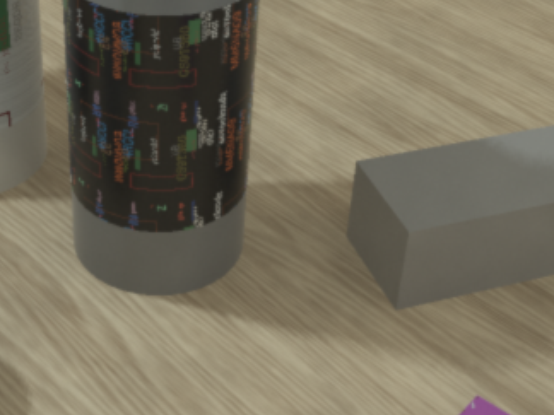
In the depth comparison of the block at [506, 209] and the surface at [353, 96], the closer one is the block at [506, 209].
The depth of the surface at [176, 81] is 47.3 cm.
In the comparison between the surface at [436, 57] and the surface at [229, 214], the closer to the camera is the surface at [229, 214].
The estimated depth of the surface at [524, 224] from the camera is 54.9 cm.
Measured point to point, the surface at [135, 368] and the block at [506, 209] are 18.9 cm apart.
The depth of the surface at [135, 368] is 51.1 cm.
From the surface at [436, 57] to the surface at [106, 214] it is 30.8 cm.
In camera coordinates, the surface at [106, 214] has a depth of 52.4 cm.
